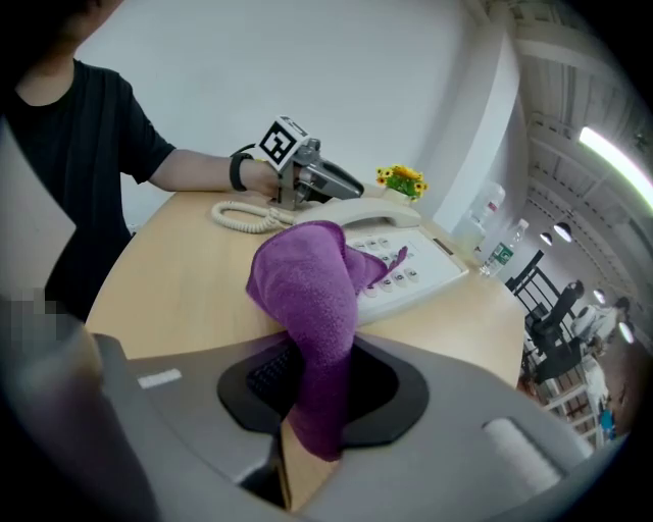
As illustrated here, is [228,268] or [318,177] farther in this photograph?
[318,177]

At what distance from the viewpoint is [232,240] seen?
0.18 metres

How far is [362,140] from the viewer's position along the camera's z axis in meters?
0.73

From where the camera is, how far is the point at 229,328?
104 millimetres

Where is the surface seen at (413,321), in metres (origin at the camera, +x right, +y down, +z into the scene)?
(0.105, 0.080, 0.167)

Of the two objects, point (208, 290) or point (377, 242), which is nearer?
point (208, 290)

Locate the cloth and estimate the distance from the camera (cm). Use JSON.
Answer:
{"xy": [305, 297], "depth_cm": 8.4}

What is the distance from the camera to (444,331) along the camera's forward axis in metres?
0.17

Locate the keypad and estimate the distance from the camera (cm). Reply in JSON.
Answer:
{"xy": [408, 272], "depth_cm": 15.9}

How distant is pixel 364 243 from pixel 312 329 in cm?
14.2

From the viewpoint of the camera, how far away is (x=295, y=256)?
0.328ft

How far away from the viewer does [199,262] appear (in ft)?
0.46

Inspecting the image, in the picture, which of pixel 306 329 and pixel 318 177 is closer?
pixel 306 329

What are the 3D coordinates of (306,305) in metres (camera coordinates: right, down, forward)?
(-0.012, 0.027, 0.082)

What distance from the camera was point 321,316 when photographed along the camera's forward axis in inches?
3.08

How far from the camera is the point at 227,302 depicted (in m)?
0.12

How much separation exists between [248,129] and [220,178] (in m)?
0.53

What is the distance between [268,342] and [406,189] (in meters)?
0.60

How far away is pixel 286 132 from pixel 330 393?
29.6cm
